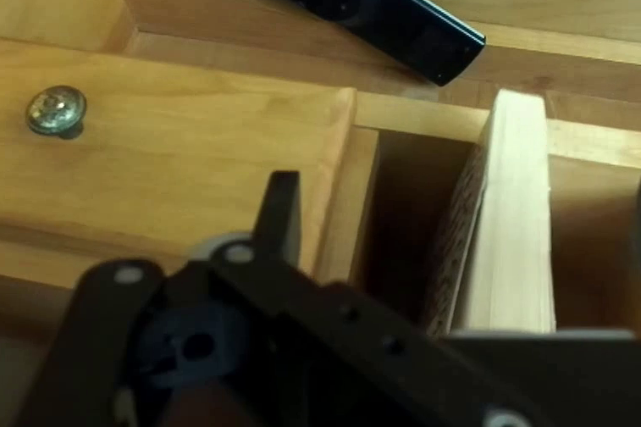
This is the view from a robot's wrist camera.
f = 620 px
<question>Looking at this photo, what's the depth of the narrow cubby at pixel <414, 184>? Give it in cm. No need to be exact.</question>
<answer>29</answer>
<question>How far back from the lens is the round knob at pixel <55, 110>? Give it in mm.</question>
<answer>225</answer>
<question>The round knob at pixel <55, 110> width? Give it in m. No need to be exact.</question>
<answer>0.02</answer>
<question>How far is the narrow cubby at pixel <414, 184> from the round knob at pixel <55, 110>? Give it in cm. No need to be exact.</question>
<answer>15</answer>
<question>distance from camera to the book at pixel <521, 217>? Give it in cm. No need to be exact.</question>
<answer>20</answer>
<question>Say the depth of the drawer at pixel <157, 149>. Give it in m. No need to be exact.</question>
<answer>0.23</answer>
